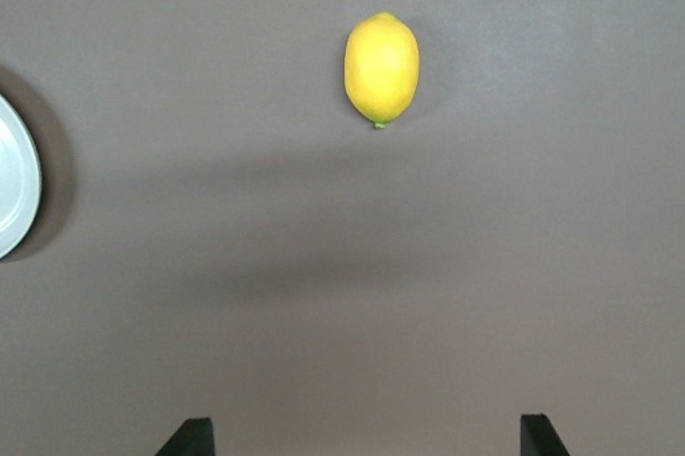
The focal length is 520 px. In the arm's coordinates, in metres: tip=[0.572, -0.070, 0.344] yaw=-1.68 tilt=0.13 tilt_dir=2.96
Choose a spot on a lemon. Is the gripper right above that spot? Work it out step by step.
Lemon: pixel (382, 59)
Going straight down, the gripper lands at: (391, 208)
Gap right in the image ≈ -0.003 m
Gap up in the image ≈ 0.132 m
Image right, in the arm's axes = (cos(yaw), sin(yaw)) = (cos(-1.68), sin(-1.68)) = (-0.109, -0.994)
Image up, in the arm's axes = (-sin(yaw), cos(yaw)) = (0.994, -0.109)
Move = gap right × image right + gap up × image up = -0.003 × (-0.109, -0.994) + 0.132 × (0.994, -0.109) = (0.132, -0.011) m
Goal = tip + move = (0.572, -0.070) + (0.132, -0.011) = (0.704, -0.081) m
Distance to move = √(0.132² + (-0.011)²) = 0.132 m
Lined up (within 0.02 m)? 0.132 ≥ 0.02, so no
